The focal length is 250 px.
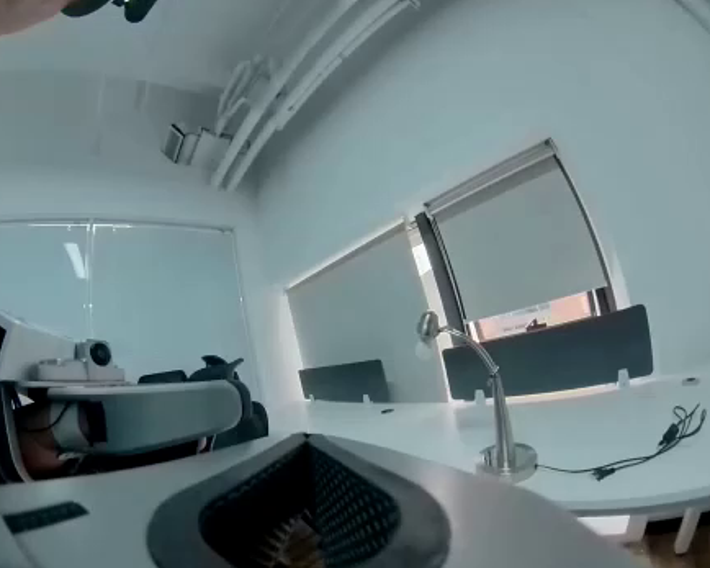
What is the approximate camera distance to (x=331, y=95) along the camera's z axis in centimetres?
168.7

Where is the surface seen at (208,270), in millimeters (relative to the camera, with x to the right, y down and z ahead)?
(-1173, -132, 1789)

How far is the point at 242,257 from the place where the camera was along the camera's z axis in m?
2.038

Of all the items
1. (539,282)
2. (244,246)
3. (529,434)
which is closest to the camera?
(529,434)

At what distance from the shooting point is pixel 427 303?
1.330m

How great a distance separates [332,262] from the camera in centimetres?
180.4

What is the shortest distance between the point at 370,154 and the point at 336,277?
0.843 m

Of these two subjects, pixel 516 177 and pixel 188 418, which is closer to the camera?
pixel 188 418

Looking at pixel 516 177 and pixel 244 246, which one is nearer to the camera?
pixel 516 177

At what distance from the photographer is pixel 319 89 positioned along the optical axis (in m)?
1.763

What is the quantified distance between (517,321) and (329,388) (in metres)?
1.245

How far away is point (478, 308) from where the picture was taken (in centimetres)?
121.1

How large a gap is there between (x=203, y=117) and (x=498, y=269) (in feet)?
9.883

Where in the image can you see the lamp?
[494,411]

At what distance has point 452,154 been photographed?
3.822 ft

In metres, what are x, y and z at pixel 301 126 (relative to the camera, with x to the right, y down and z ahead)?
(-0.405, -1.333, 1.909)

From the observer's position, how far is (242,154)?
189.6 centimetres

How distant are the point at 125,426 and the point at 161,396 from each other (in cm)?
2.1
